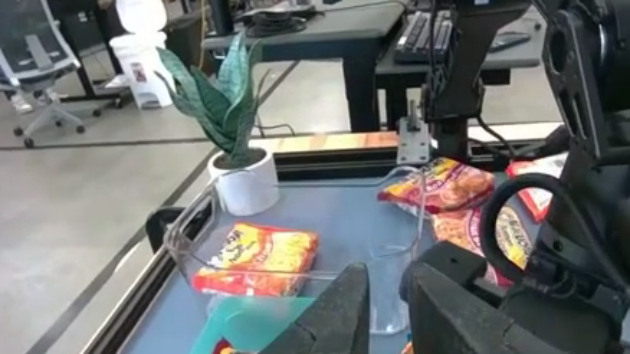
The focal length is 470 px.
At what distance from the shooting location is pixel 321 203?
680 millimetres

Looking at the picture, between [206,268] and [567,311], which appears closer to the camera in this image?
[567,311]

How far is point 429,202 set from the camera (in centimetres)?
59.0

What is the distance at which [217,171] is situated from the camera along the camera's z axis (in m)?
0.669

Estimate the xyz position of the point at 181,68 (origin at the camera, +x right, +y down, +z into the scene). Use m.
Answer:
(-0.176, -0.144, 0.644)

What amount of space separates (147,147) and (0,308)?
1.566 metres

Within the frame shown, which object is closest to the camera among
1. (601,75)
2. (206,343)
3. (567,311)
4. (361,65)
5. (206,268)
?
(601,75)

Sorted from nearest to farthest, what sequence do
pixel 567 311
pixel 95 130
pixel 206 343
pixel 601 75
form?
1. pixel 601 75
2. pixel 567 311
3. pixel 206 343
4. pixel 95 130

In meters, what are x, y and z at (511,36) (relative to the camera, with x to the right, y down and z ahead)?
(0.482, -0.342, 1.123)

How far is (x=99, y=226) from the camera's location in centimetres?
250.6

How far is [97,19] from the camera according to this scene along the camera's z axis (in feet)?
14.029

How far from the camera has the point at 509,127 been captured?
0.812 m

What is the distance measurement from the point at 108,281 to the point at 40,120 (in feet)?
8.347

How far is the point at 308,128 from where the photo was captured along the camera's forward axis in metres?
3.133

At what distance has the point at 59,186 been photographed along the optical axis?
304.2 cm

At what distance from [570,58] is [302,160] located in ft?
2.043

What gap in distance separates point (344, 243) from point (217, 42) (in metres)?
0.743

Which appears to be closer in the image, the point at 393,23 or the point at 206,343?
the point at 206,343

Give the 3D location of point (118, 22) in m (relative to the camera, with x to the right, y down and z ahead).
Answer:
(-1.775, -1.400, 4.426)

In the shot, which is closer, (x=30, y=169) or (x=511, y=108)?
(x=511, y=108)

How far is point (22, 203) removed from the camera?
9.484 feet

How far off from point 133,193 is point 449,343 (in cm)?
292.2

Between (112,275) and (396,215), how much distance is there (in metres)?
1.835
